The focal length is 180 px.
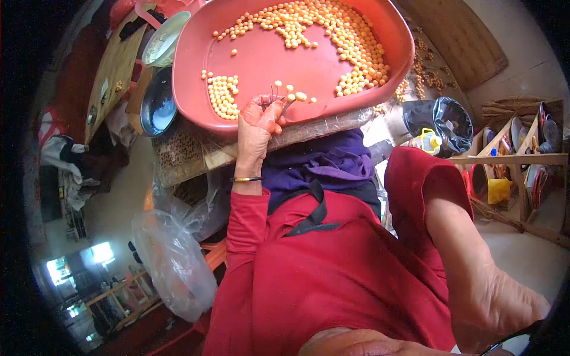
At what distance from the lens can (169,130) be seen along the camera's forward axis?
39.2 centimetres

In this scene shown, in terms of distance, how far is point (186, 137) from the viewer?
0.391m

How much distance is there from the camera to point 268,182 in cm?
47.7

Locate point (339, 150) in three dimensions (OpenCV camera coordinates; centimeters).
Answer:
(8.1, -6.2, 40.0)

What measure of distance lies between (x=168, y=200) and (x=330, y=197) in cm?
74.1

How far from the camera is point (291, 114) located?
345mm

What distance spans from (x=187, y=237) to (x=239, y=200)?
451mm

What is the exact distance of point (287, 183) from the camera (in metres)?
0.458

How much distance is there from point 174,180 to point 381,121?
87.4cm

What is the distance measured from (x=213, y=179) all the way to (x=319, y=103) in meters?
0.475

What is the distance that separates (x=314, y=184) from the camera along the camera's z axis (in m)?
0.377

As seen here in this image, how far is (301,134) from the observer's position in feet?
1.191

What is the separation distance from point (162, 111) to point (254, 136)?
0.373m

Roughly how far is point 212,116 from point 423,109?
29.62 inches

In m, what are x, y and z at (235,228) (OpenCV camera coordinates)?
(-0.127, 0.094, 0.319)

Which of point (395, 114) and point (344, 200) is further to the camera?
point (395, 114)

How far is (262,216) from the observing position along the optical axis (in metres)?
0.341

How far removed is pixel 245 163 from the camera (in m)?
0.278

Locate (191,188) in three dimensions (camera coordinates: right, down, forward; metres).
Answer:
(-0.488, 0.044, 0.693)
